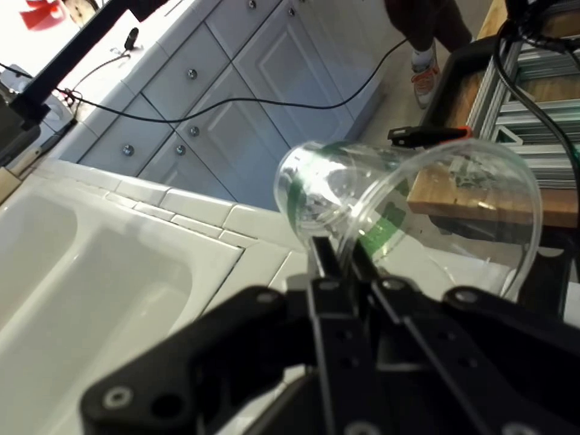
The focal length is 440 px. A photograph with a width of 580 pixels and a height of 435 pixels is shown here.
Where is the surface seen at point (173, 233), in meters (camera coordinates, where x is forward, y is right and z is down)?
(0.576, -0.154, 0.021)

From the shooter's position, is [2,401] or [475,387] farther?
[2,401]

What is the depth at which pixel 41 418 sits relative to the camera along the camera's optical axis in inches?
28.29

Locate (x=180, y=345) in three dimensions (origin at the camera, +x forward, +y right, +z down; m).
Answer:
(0.099, -0.025, 0.029)

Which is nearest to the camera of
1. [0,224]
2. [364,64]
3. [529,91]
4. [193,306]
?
[193,306]

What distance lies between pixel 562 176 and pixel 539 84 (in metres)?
0.174

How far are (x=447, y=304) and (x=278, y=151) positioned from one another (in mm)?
1541

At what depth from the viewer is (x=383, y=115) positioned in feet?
7.107

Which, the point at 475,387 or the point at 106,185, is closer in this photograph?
the point at 475,387

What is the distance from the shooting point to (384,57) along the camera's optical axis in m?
2.097

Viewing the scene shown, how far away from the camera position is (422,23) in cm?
181.2

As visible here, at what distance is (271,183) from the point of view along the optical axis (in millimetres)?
1640

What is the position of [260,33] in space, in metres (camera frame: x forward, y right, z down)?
(1.466, -0.101, -0.610)

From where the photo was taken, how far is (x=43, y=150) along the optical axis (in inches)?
40.49

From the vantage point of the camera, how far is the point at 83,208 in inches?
30.21

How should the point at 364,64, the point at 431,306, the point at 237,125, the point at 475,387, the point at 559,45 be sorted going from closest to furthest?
1. the point at 475,387
2. the point at 431,306
3. the point at 559,45
4. the point at 237,125
5. the point at 364,64

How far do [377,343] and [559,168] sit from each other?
1.672 feet

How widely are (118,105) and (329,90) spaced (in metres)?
0.939

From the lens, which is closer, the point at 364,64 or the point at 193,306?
the point at 193,306

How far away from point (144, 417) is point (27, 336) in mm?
735

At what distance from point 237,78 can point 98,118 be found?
1.634 feet

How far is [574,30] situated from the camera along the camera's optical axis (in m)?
0.658

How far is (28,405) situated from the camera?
70.0 cm
